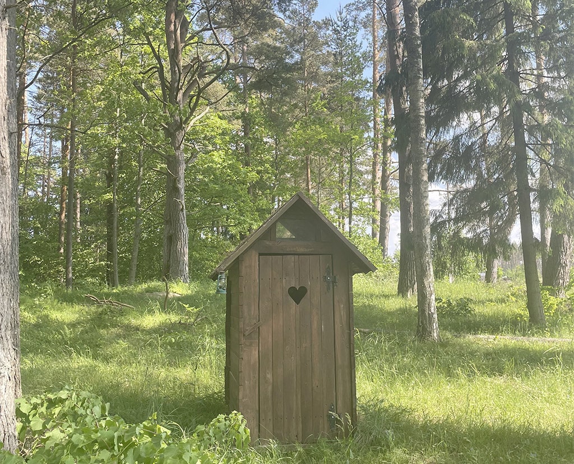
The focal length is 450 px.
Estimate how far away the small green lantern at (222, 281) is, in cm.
724.4
